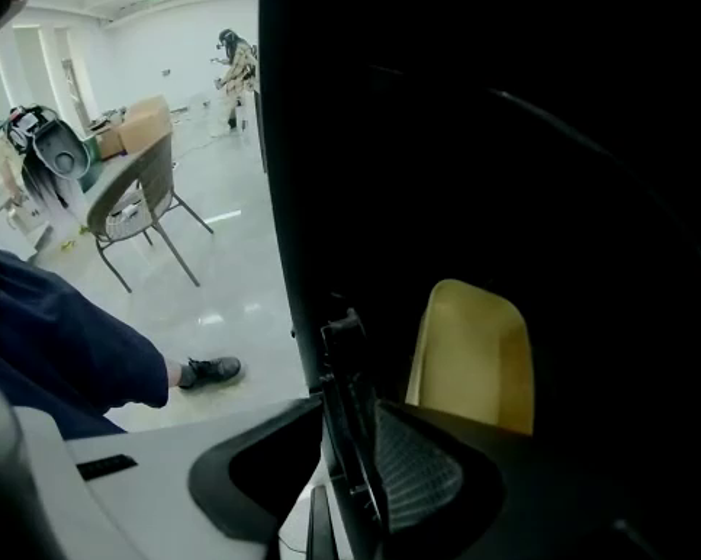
pixel x=212, y=386 camera depth: 71.3 cm
sensor-to-pixel x=260, y=322 distance: 90.2 cm
depth of pixel x=174, y=211: 135.5 cm
pixel x=225, y=335 distance from lens: 84.7 cm
distance from pixel x=225, y=335 to pixel x=170, y=235: 91.5 cm
closer to camera (pixel x=199, y=126 vs pixel x=170, y=235): Pixel x=170, y=235
pixel x=232, y=322 camera range: 88.8 cm
